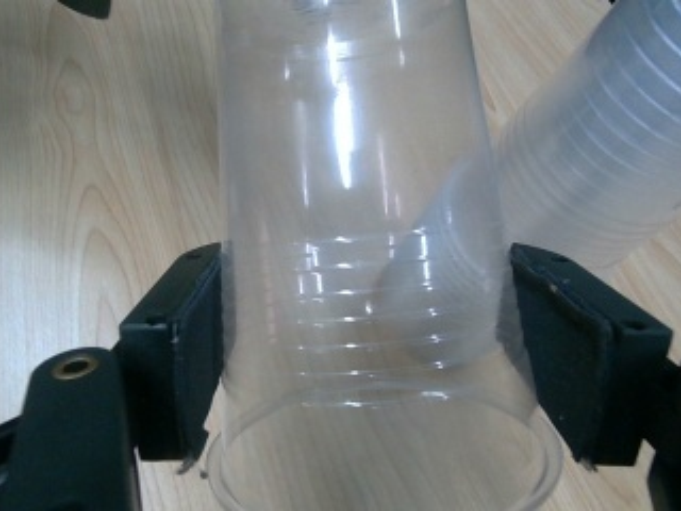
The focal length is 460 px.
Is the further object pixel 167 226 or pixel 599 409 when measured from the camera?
pixel 167 226

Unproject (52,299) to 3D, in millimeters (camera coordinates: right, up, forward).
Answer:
(-137, -21, 214)

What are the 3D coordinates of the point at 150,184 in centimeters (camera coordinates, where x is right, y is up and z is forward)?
(-10.6, 4.0, 25.3)

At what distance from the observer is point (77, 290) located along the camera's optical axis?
218 millimetres

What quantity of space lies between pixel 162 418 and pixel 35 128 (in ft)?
0.836

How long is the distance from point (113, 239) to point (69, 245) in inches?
0.83

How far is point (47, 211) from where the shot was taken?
23.3 cm

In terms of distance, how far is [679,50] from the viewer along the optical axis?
0.100 metres

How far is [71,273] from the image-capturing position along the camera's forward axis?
0.726ft

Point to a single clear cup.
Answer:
(356,265)

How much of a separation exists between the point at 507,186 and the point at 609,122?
0.037 m

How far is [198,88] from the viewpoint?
29.3 cm

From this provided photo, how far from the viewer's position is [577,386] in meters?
0.076

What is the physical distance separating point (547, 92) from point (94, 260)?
21.1 centimetres

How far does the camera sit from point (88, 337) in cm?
20.9

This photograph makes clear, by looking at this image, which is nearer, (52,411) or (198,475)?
(52,411)

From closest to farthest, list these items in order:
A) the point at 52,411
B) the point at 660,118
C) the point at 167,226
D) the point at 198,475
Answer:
the point at 52,411 → the point at 660,118 → the point at 198,475 → the point at 167,226

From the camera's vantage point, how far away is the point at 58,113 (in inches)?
10.27
